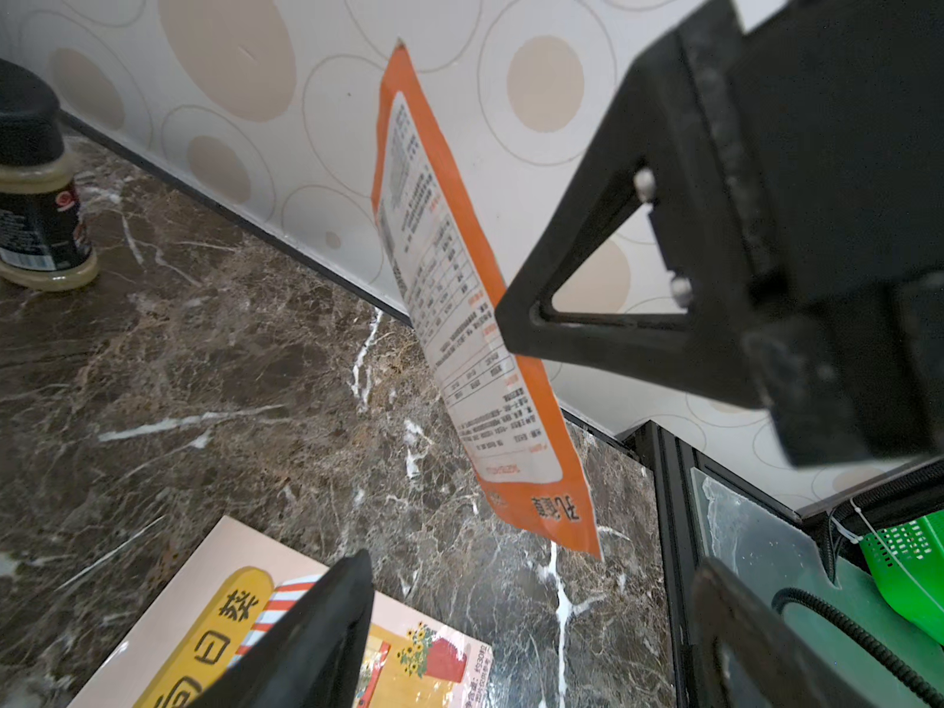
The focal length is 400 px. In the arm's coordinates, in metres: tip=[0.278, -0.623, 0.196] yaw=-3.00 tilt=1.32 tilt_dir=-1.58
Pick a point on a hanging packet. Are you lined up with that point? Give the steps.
Hanging packet: at (458, 294)
Going straight down, the gripper lands at: (528, 578)
Offset right in the image: about -0.031 m
Offset up in the image: about 0.085 m
Image right, in the arm's axes = (cos(yaw), sin(yaw)) = (cos(-3.00), sin(-3.00)) = (-0.990, -0.141)
Image up, in the arm's axes = (-sin(yaw), cos(yaw)) = (0.141, -0.990)
Move = offset right * image right + offset up * image up = -0.031 * (-0.990, -0.141) + 0.085 * (0.141, -0.990) = (0.043, -0.080) m
Target = tip + move = (0.278, -0.623) + (0.043, -0.080) = (0.321, -0.703) m
Distance to move = sqrt(0.043^2 + (-0.080)^2) = 0.091 m
Lined up (within 0.02 m)? 0.091 >= 0.02, so no
